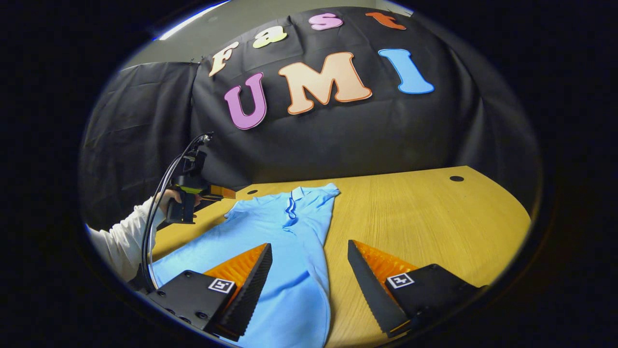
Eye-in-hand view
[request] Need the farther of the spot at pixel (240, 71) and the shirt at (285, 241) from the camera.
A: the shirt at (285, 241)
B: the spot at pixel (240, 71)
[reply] B
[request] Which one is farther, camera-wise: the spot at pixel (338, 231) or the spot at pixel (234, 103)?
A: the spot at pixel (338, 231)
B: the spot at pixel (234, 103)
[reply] B
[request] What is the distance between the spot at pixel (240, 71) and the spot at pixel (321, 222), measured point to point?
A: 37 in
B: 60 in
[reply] A
